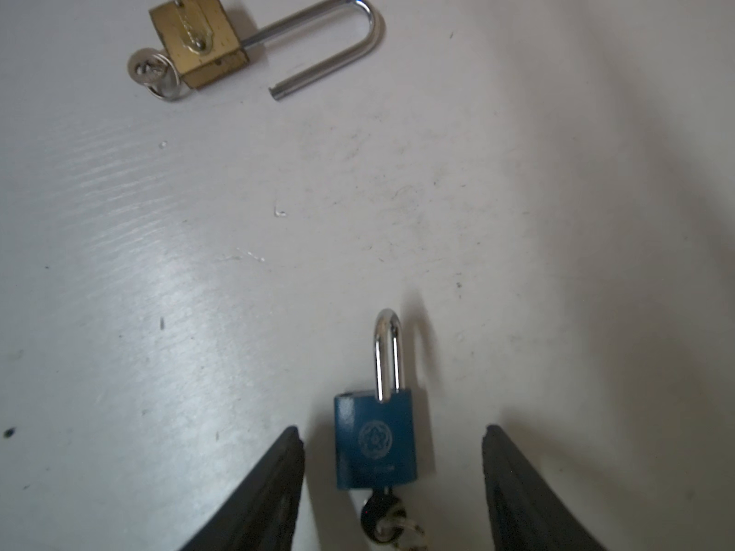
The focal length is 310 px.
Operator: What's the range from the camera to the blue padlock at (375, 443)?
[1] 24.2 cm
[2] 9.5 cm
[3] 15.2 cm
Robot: [2] 9.5 cm
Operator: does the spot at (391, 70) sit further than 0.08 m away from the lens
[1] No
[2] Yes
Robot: [2] Yes
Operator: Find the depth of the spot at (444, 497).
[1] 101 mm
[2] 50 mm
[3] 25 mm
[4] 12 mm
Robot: [1] 101 mm
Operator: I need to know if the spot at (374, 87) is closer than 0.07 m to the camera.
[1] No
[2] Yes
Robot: [1] No
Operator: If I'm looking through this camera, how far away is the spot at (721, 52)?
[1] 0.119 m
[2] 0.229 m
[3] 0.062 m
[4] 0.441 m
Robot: [1] 0.119 m
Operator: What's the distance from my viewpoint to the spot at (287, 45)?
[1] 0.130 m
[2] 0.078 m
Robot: [1] 0.130 m
